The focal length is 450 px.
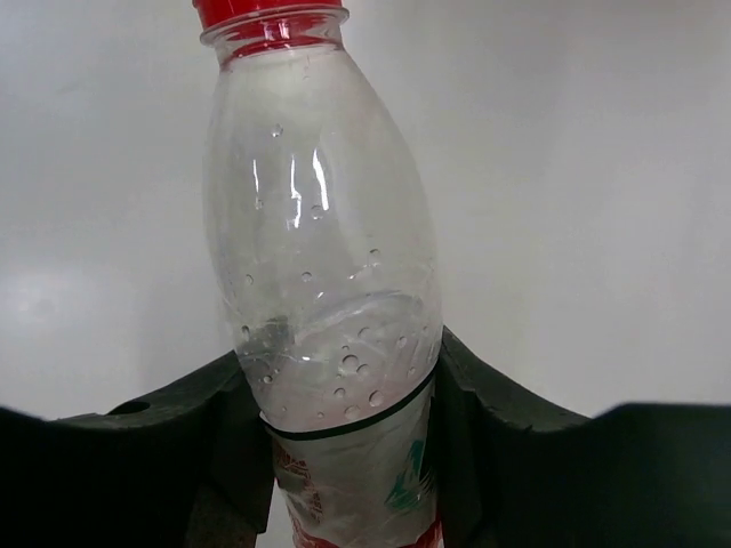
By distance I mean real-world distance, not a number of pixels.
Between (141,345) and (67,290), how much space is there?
0.04m

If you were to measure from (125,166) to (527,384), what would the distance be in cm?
25.7

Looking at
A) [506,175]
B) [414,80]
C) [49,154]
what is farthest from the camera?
[506,175]

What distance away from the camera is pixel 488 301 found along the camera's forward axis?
265 mm

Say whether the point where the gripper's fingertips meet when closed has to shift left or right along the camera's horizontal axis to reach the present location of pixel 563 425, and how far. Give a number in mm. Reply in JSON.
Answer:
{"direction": "right", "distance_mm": 32}

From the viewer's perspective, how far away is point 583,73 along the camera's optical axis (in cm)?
25.0

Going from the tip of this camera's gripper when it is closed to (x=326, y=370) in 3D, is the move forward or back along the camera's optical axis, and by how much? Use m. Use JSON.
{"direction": "back", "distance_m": 0.057}

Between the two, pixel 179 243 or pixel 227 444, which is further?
pixel 179 243

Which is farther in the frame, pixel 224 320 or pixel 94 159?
pixel 224 320

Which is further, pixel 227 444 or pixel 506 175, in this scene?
pixel 506 175

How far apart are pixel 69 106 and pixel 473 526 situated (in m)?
0.22

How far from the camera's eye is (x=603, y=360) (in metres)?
0.30

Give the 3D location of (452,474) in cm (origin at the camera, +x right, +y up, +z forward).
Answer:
(1.6, -4.3, 9.3)

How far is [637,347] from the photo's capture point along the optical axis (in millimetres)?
303

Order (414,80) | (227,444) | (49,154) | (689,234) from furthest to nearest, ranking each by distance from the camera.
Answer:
(689,234) > (414,80) > (49,154) > (227,444)

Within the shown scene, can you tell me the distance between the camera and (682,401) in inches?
12.84

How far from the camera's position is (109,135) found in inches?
7.83

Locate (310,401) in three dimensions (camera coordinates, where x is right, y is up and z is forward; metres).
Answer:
(-0.014, -0.027, 0.093)

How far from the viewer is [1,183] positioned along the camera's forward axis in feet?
0.63

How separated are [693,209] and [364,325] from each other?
0.29m

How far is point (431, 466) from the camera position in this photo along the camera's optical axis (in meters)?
0.12

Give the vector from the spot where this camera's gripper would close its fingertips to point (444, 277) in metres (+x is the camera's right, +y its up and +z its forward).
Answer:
(0.045, 0.015, 0.105)

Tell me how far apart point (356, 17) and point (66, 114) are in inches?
5.44

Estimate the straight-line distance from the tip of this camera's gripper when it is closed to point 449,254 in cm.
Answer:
11.7

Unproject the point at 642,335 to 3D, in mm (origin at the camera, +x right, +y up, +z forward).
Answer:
(181, -44, 302)

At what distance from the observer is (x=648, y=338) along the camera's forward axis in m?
0.30

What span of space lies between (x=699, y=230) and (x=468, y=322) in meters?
0.17
